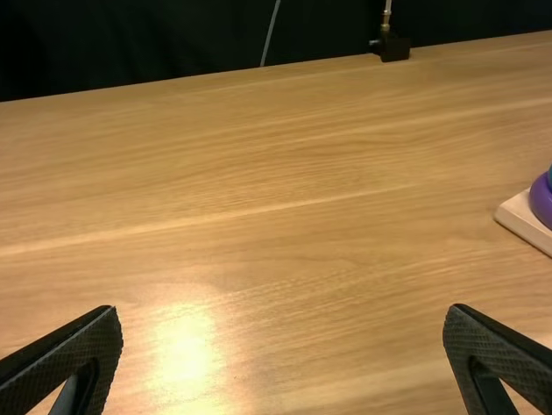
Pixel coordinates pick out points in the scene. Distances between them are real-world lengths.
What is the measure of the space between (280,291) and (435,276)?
0.369ft

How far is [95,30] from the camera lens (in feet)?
2.059

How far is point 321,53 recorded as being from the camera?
69.4 cm

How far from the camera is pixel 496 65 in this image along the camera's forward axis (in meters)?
0.514

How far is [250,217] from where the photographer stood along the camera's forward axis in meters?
0.308

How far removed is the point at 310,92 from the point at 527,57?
0.356 meters

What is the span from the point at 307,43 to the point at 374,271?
0.563 metres

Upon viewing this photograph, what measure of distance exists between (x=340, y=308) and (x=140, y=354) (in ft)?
0.442

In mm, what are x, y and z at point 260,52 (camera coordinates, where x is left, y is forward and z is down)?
(31, 692, -316)

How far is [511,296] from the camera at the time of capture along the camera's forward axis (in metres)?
0.231

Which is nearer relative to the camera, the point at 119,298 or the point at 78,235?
the point at 119,298

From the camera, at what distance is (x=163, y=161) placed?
384 millimetres

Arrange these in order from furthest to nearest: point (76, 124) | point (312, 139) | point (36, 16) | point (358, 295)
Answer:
point (36, 16)
point (76, 124)
point (312, 139)
point (358, 295)

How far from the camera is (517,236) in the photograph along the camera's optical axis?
0.269 m

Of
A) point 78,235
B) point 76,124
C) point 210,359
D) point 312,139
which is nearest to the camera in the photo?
point 210,359

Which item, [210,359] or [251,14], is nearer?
[210,359]

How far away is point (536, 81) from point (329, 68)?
0.956 feet

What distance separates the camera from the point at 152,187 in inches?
13.83

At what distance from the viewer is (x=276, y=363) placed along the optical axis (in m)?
0.210

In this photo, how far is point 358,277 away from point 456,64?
44.8cm

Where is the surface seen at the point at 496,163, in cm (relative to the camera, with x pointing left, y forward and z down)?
(-22.1, 33.9, -4.4)

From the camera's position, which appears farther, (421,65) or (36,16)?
(36,16)

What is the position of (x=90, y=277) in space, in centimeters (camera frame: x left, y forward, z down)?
(14.7, 27.1, 5.5)
